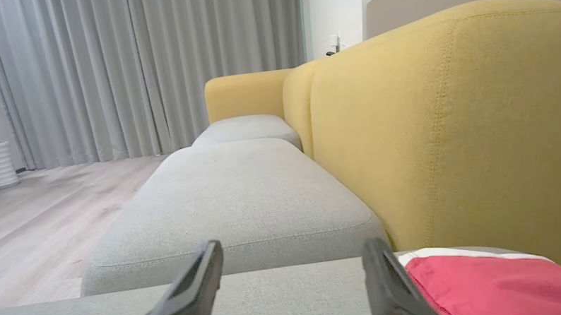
The picture puts the spot at (176, 139) at a depth of 3.61 m.
Of the spot at (201, 235) and the spot at (227, 32), the one farther from the camera is the spot at (227, 32).
Given the spot at (121, 156) and the spot at (8, 158), the farther one from the lens is the spot at (121, 156).
The real-world distance between the spot at (408, 74) and the spot at (8, 158) is approximately 3.35 m.
Of the spot at (408, 74) and the spot at (58, 292), the shallower in depth is the spot at (408, 74).
Measured in 3D, the distance from the spot at (227, 32) to the spot at (121, 156) is 1.59 m.
